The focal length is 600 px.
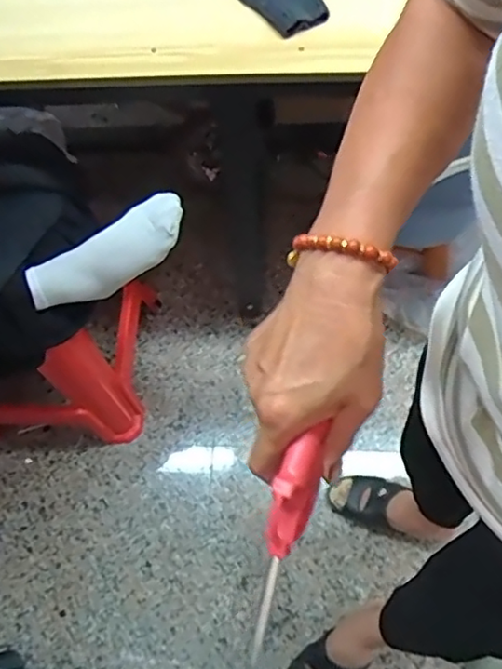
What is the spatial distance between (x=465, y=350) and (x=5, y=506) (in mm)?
1165

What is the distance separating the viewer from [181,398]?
1.332 meters

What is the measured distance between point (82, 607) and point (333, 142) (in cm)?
122.6

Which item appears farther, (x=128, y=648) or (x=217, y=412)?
(x=217, y=412)

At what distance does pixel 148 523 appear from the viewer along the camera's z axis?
123.3 centimetres

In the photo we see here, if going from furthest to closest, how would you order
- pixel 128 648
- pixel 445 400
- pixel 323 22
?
pixel 128 648 → pixel 323 22 → pixel 445 400

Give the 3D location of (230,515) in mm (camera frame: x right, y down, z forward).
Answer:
(-42, 366, 1229)

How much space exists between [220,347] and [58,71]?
0.757 meters

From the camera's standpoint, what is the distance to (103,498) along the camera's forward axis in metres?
1.254

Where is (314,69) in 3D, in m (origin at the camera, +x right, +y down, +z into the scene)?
(0.078, -0.328, 0.738)

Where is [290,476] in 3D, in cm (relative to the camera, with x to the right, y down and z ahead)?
(2.1, 7.5, 32.3)

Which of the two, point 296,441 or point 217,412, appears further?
point 217,412

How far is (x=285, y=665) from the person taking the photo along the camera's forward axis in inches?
43.99

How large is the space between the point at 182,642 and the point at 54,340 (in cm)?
63.2

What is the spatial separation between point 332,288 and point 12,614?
1.139 metres

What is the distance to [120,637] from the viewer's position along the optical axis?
3.756ft

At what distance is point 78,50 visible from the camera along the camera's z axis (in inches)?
29.26

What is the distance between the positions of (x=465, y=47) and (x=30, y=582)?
1212 millimetres

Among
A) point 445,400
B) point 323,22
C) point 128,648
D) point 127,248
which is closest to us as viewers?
point 445,400

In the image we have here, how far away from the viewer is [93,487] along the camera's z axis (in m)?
1.266

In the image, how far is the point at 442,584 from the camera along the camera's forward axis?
0.795 metres

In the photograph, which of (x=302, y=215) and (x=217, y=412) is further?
(x=302, y=215)

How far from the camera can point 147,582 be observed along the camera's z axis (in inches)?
46.56
